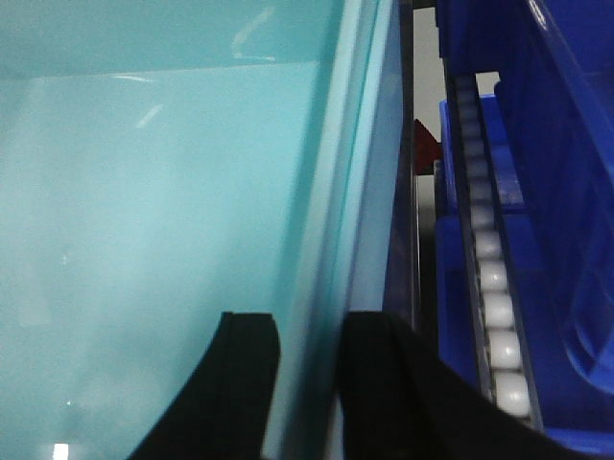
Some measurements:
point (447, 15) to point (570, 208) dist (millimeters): 296
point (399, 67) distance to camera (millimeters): 255
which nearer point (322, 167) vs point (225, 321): point (225, 321)
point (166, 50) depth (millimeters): 261
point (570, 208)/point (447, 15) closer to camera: point (570, 208)
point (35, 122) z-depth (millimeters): 269
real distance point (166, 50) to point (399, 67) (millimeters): 127
